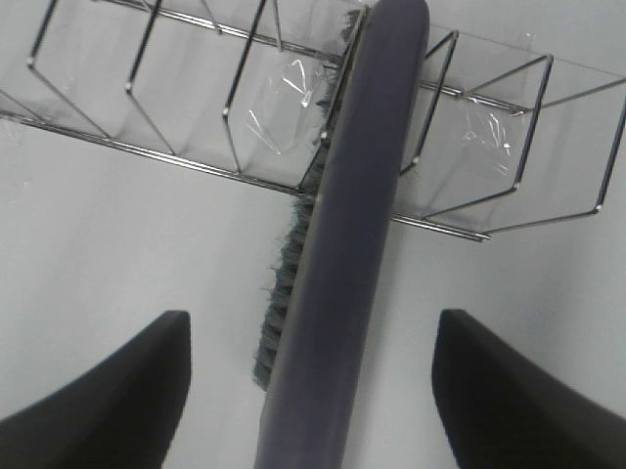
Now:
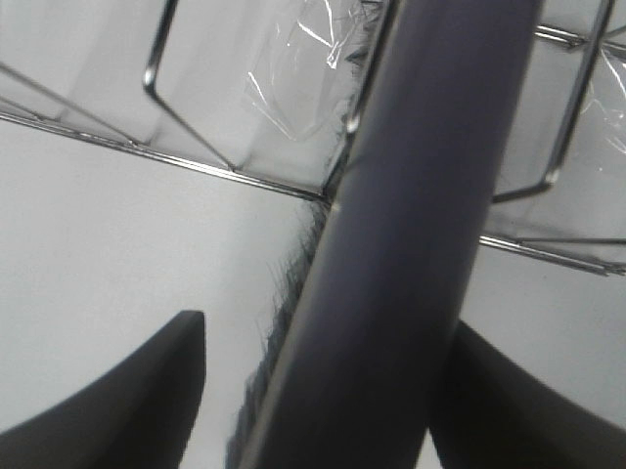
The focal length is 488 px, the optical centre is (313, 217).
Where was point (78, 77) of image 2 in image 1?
[132, 110]
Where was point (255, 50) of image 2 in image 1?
[254, 95]
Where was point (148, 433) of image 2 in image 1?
on the gripper
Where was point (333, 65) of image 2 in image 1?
[305, 105]
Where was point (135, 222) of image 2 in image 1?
[170, 208]
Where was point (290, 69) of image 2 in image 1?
[276, 108]
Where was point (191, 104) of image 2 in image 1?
[210, 129]
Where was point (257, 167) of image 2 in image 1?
[254, 172]
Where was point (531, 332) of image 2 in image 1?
[435, 281]
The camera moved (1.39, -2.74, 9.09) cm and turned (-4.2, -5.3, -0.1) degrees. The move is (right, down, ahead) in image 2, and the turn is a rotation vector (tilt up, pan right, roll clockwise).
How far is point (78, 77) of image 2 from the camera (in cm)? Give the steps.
Same point in image 1: (132, 110)
Lens distortion: small
Without the rotation = (132, 110) rotated by (4.2, 5.3, 0.1) degrees = (179, 75)
Shift in x = 179 − 78 = 101 px
Pixels from centre = 179 − 313 = -134 px
Depth = (focal length × move right − pixels from centre × move ahead) / shift = (488 × 1.39 − (-134) × 9.09) / 101 = (678.32 − (-1218.06)) / 101 = 1896.38 / 101 = 18.8 cm
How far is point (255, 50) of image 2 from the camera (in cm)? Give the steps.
Same point in image 1: (254, 95)
Lens distortion: small
Without the rotation = (254, 95) rotated by (4.2, 5.3, 0.1) degrees = (299, 57)
Shift in x = 299 − 255 = 44 px
Pixels from centre = 299 − 313 = -14 px
Depth = (focal length × move right − pixels from centre × move ahead) / shift = (488 × 1.39 − (-14) × 9.09) / 44 = (678.32 − (-127.26)) / 44 = 805.58 / 44 = 18.3 cm
